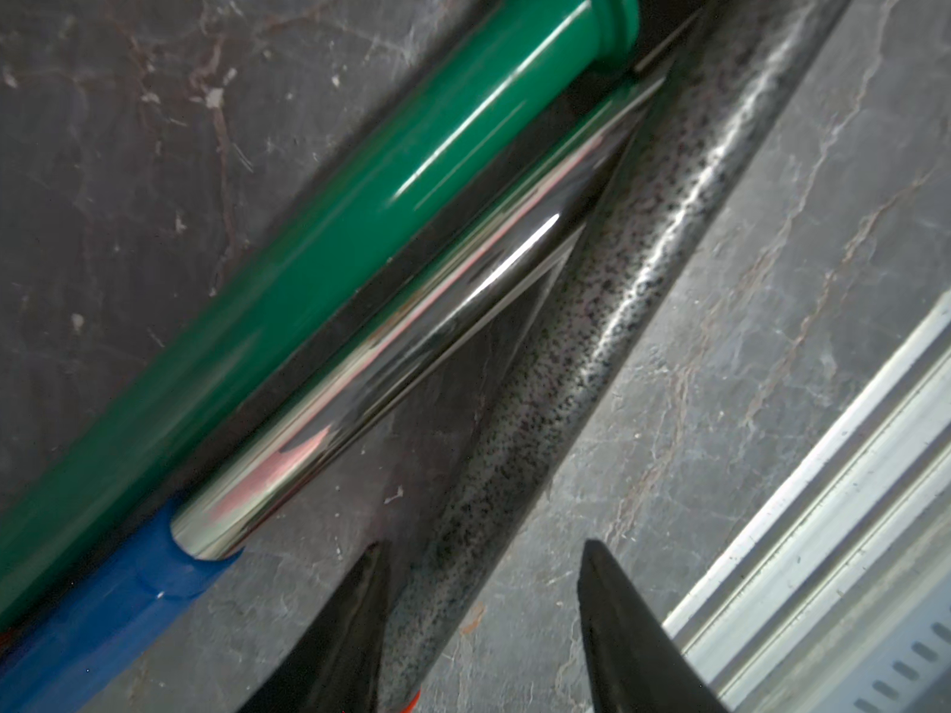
### Approach-axis distance from fingertips to the speckled shaft near 757,40, please. Measure in metres.
0.022

### The gripper must shift which way to line up with the speckled shaft near 757,40, left or right?
right

### vertical distance from gripper axis to the speckled shaft near 757,40 (end-effector frame)? Measure in metres. Positive means down.
-0.101

